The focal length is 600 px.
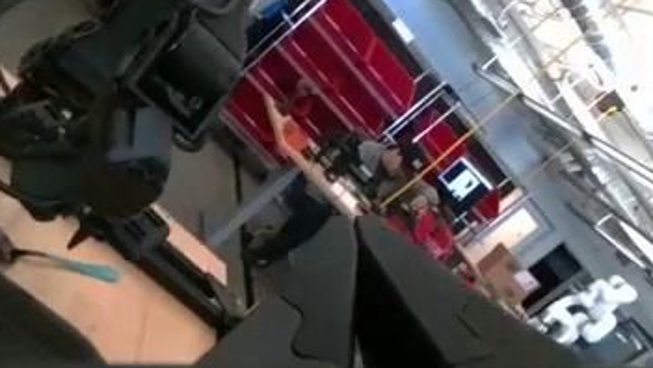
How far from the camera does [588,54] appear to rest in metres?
4.749

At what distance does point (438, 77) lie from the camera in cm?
488.8

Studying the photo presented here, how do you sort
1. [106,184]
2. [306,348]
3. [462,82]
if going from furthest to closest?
[462,82] → [106,184] → [306,348]

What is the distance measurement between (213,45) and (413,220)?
278.4 cm

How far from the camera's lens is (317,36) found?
14.934 feet

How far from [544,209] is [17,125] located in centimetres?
506.4

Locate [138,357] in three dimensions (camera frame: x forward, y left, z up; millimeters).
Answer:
(616, 193, -177)

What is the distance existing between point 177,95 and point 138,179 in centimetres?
7.8

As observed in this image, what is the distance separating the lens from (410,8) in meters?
4.816

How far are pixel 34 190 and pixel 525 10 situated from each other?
15.818 ft

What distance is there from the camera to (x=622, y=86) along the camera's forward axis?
4.616 m

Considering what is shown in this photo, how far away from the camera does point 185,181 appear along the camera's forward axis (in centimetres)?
361.6

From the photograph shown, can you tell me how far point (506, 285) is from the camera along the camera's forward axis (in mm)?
3741

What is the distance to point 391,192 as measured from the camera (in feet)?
10.192

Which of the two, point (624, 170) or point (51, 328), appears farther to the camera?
point (624, 170)

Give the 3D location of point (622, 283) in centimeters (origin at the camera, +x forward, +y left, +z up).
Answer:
(336.6, -158.9, -53.0)

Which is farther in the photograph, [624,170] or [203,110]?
[624,170]

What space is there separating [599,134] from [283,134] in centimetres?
328.0

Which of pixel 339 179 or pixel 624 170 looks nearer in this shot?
pixel 339 179

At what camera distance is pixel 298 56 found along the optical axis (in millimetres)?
4548

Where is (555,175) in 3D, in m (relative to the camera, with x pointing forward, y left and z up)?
(5.105, -1.894, 0.079)

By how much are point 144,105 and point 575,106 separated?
502.7 cm

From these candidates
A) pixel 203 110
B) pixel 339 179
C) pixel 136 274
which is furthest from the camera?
pixel 339 179
